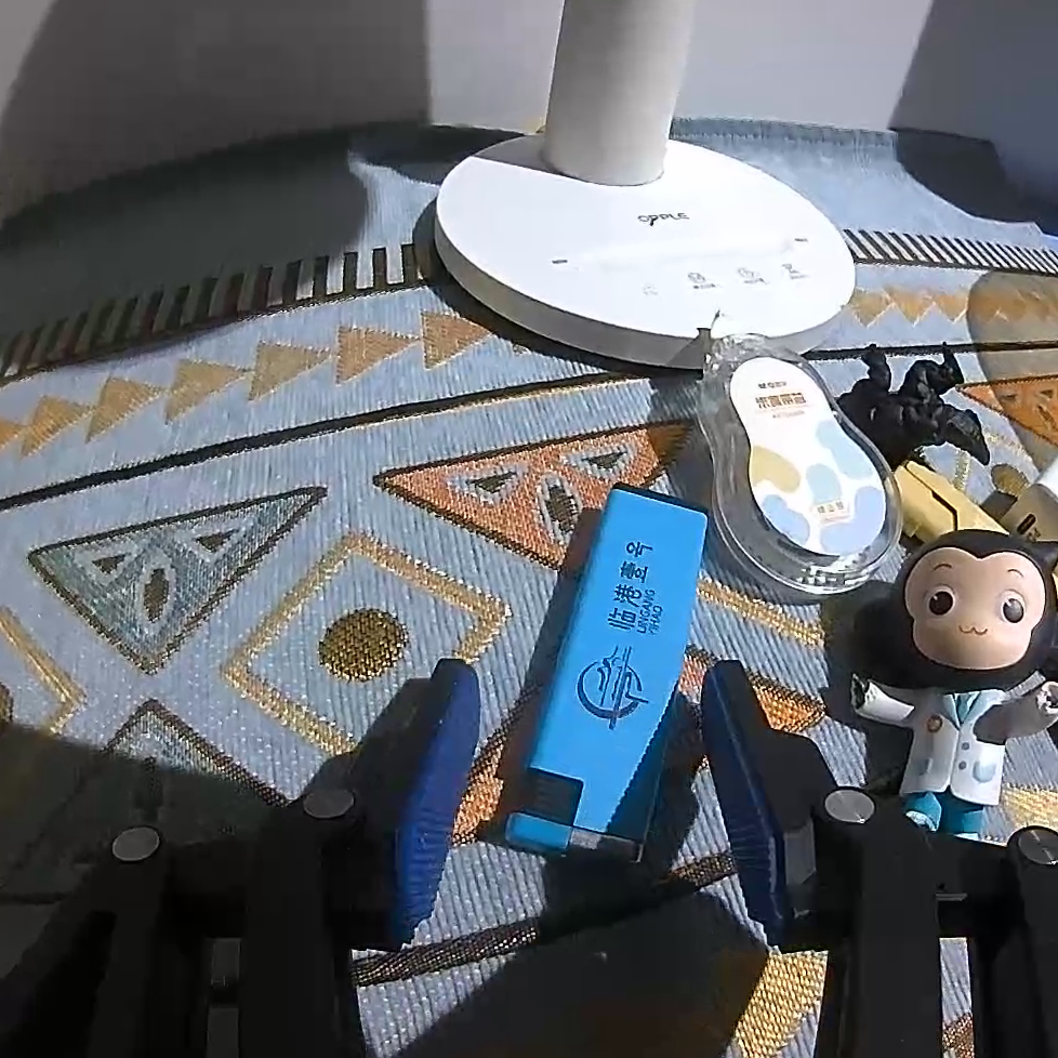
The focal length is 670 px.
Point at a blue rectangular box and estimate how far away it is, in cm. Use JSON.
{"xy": [589, 783], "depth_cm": 10.9}
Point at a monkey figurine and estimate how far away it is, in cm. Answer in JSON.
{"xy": [967, 622], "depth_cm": 11.4}
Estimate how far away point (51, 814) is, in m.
0.094
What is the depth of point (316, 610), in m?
0.134
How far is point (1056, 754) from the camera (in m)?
0.130
